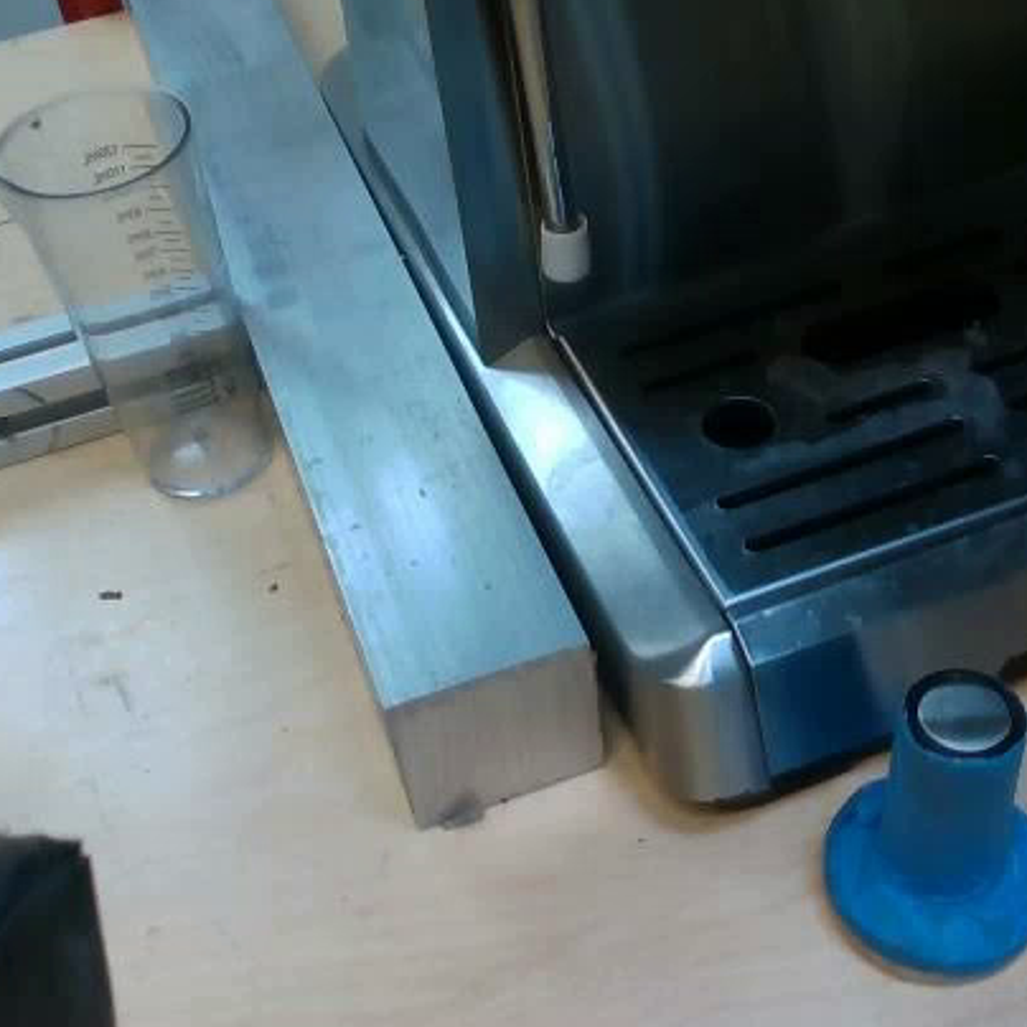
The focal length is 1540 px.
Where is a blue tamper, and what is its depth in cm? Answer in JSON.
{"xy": [944, 832], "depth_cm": 32.3}
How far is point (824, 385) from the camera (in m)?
0.399
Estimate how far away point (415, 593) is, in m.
0.372
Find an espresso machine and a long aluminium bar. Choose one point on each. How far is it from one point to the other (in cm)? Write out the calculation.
Espresso machine: at (898, 270), depth ≈ 42.7 cm
Long aluminium bar: at (367, 423), depth ≈ 41.5 cm
Gap in the image plane ≈ 15.2 cm
Depth gap = 42.7 - 41.5 = 1.2 cm
Total distance = √(gap in the image plane² + depth gap²) = √(15.2² + 1.2²) = 15.2 cm
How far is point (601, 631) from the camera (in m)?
0.367
